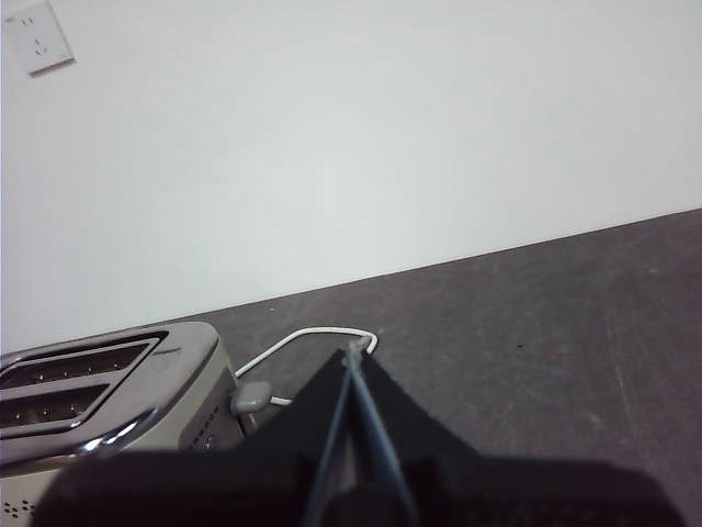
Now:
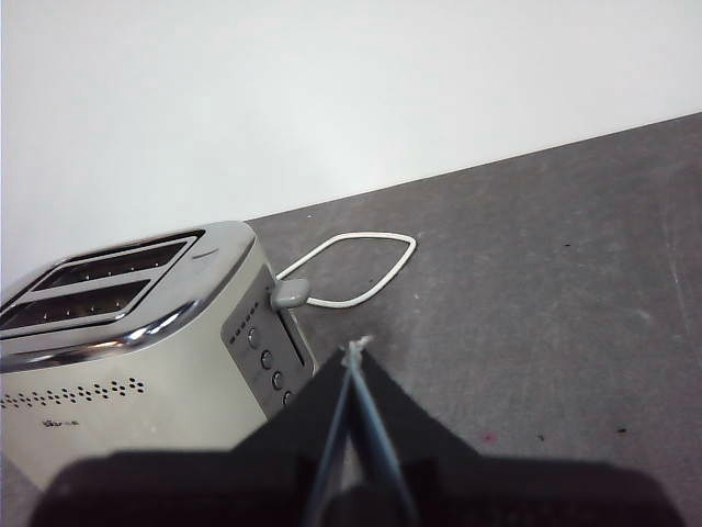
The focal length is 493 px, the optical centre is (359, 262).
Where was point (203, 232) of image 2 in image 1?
[166, 334]
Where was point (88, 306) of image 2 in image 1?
[41, 410]
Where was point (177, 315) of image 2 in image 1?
[135, 424]
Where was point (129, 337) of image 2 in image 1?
[84, 448]
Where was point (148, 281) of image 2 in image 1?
[107, 386]
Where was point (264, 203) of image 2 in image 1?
[228, 295]
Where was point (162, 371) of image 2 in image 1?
hidden
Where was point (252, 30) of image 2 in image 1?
[226, 135]
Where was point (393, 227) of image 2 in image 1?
[354, 323]
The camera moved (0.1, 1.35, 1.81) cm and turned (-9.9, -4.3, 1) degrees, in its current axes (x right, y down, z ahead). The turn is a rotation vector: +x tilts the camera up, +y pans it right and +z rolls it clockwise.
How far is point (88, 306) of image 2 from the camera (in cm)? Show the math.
In image 1: (41, 410)
Lens distortion: small
Without the rotation = (41, 410) rotated by (9.9, 4.3, -1) degrees = (103, 321)
Parallax in x = 103 - 88 = 15 px
Pixels from centre = 103 - 359 = -256 px
Depth = (focal length × move right - pixels from centre × move ahead) / parallax = (493 × 0.1 - (-256) × 1.81) / 15 = (49.3 - (-463.36)) / 15 = 512.66 / 15 = 34.2 cm
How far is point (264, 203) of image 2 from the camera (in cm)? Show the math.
In image 1: (228, 295)
Lens distortion: small
Without the rotation = (228, 295) rotated by (9.9, 4.3, -1) degrees = (267, 212)
Parallax in y = 212 - 203 = 9 px, too small to triangulate
Depth by eye ≈ 88.9 cm
